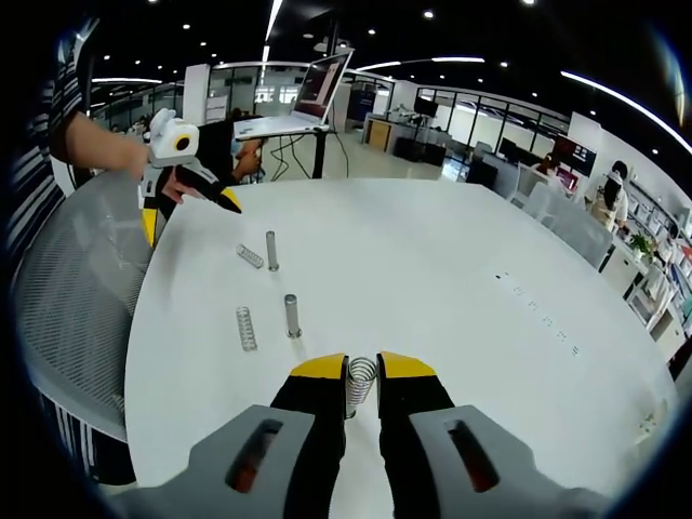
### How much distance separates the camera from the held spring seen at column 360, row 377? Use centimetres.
Approximately 11.2 centimetres.

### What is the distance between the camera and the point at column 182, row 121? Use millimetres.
I'd say 219 millimetres.

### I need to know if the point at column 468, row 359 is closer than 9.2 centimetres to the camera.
no

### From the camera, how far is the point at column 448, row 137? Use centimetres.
It's 469.4 centimetres away.

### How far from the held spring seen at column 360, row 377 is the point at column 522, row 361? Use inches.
roughly 10.2 inches

